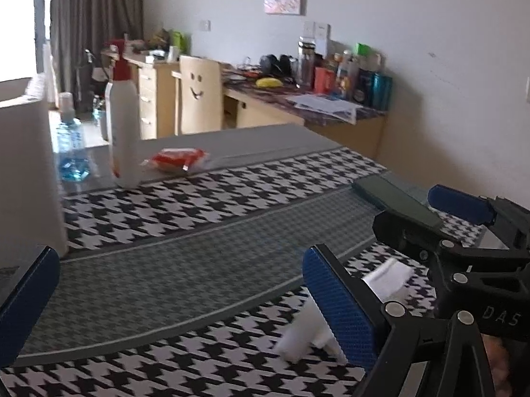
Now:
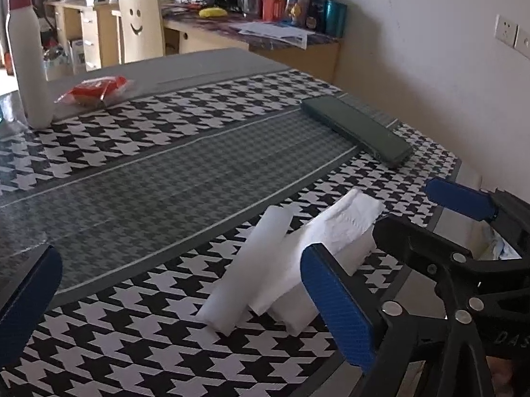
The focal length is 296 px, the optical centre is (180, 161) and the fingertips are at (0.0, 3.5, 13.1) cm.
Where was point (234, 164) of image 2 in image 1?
[299, 236]
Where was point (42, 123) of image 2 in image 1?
[131, 184]
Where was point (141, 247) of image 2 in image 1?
[229, 298]
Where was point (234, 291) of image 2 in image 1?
[300, 332]
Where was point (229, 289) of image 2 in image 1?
[296, 330]
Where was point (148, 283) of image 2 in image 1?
[235, 324]
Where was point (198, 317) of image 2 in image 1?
[274, 350]
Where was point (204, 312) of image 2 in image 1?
[279, 346]
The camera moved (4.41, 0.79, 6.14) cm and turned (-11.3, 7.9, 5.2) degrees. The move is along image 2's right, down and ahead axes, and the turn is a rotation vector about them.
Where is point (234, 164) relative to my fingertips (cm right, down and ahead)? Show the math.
Same point in image 1: (299, 236)
Lens distortion: too large to triangulate
Depth by eye ~ 27.7 cm
Right of the camera = (x - centre x) * depth / focal length = (234 - 180) * 27.7 / 296 = 5.1 cm
Down from the camera = (y - centre y) * depth / focal length = (164 - 161) * 27.7 / 296 = 0.3 cm
Offset = (right, down, depth) - fingertips = (5.1, 0.3, 27.7) - (0.0, 3.5, 13.1) = (5.1, -3.2, 14.6) cm
Between the fingers? no
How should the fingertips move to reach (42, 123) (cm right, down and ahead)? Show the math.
Same point in image 1: (131, 184)
Lens distortion: too large to triangulate
Depth by eye ~ 32.5 cm
Right of the camera ~ -16.5 cm
Down from the camera ~ -4.6 cm
Offset = (right, down, depth) - fingertips = (-16.5, -4.6, 32.5) - (0.0, 3.5, 13.1) = (-16.5, -8.1, 19.4) cm
Between the fingers? no
